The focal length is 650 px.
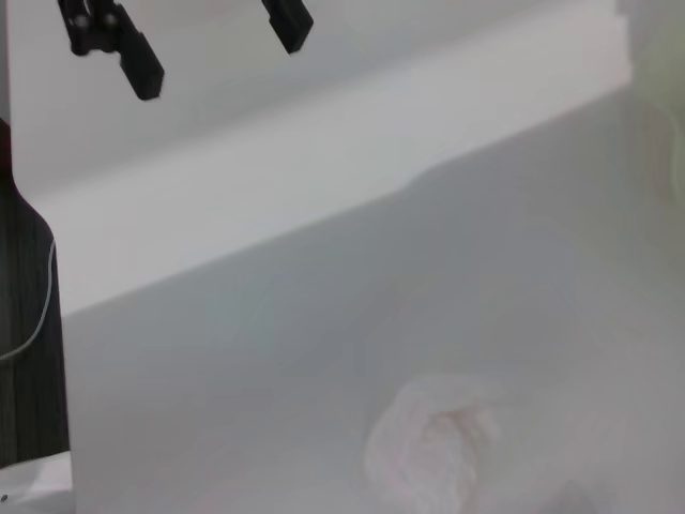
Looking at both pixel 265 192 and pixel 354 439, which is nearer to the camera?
pixel 354 439

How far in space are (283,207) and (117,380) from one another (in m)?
0.13

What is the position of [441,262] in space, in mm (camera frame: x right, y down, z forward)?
(48, 2, 340)

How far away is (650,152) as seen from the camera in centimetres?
35.0

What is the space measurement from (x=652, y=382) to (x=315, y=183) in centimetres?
20.0

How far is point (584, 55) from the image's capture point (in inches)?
15.10

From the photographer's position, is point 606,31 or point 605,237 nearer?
point 605,237

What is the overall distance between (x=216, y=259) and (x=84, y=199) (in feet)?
0.31

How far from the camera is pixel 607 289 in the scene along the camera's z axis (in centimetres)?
32.3

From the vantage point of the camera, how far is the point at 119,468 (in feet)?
1.04

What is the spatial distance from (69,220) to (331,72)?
7.08 inches

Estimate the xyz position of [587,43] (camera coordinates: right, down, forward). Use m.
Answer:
(0.140, -0.127, 0.387)

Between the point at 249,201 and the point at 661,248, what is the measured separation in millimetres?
220

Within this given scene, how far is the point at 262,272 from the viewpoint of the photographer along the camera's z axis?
352mm

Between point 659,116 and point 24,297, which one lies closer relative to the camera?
point 659,116

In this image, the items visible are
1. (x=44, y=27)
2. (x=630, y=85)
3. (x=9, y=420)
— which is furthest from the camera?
(x=9, y=420)

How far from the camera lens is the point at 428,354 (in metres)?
0.32

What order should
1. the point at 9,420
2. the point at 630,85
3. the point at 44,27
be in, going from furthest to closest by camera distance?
the point at 9,420
the point at 44,27
the point at 630,85

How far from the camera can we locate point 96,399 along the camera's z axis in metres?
0.34

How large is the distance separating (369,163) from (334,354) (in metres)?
0.11

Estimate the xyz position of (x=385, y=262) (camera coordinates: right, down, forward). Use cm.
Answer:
(1.9, 0.2, 34.4)

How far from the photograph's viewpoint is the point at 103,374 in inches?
13.39

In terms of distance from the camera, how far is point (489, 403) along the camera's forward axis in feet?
1.01
